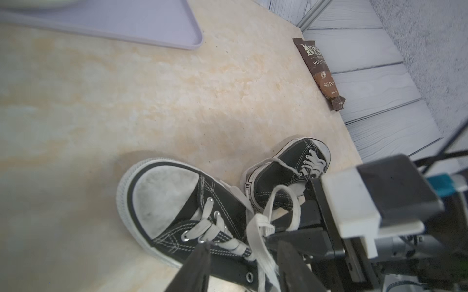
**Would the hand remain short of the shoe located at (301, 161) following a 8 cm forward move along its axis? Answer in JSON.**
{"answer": true}

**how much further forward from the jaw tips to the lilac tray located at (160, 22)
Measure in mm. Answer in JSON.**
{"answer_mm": 236}

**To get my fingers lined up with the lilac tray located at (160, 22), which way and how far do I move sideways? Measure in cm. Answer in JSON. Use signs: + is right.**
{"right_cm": -11.7}

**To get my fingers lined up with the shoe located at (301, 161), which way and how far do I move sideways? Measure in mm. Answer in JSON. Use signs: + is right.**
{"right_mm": 115}

